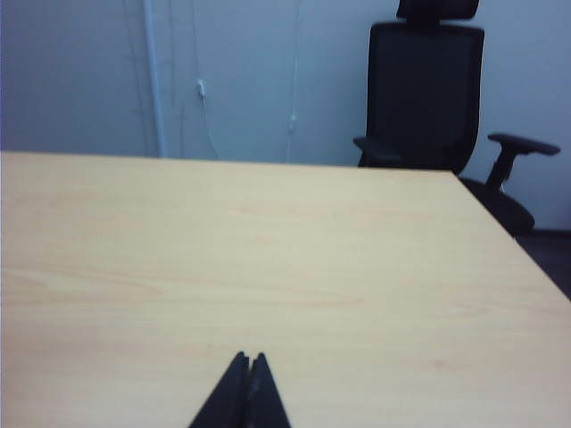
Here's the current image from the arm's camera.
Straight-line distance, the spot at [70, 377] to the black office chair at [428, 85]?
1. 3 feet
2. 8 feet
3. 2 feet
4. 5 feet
4.
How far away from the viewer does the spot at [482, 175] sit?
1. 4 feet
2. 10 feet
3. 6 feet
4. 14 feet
3.
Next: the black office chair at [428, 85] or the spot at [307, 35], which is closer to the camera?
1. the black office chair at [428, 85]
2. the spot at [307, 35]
1.
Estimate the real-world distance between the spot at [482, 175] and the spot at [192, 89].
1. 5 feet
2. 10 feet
1.
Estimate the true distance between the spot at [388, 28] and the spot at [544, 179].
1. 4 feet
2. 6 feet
1.
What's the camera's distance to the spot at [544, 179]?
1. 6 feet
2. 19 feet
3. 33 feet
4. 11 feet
1.
